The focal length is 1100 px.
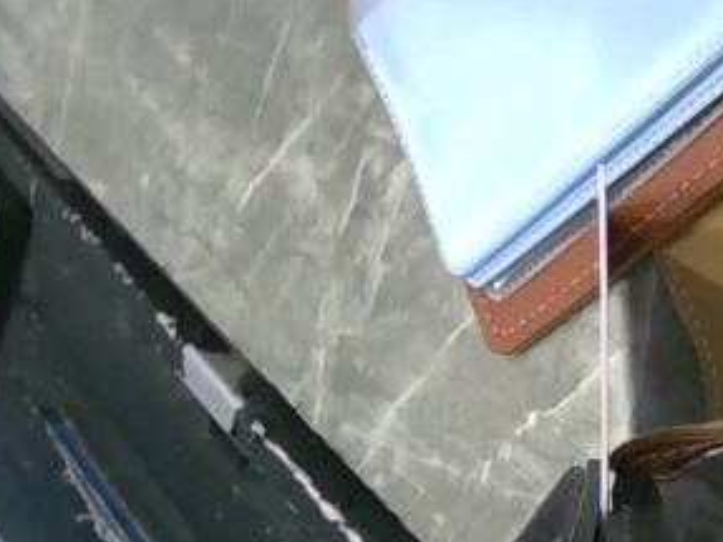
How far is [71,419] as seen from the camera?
356 millimetres

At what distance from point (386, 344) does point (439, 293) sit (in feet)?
0.066

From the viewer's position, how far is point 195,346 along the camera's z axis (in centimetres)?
29.7

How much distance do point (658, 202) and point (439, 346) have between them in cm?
6.7

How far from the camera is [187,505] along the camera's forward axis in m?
0.300

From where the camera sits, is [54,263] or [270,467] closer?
[270,467]

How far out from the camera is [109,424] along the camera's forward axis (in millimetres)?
338

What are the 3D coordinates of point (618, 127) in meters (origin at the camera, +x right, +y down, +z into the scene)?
(0.038, -0.022, 0.162)

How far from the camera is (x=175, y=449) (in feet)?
1.003

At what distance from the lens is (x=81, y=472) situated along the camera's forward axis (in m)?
0.344

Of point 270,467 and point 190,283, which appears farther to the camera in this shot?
point 190,283

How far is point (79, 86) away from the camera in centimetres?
35.2

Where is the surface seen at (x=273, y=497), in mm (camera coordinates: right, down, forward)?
(-19, 53, 265)

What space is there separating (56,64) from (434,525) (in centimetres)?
20.9

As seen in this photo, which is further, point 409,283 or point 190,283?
point 190,283

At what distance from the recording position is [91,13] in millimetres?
342

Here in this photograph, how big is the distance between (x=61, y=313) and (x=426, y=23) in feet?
0.656

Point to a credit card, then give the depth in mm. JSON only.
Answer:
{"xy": [603, 323], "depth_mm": 171}
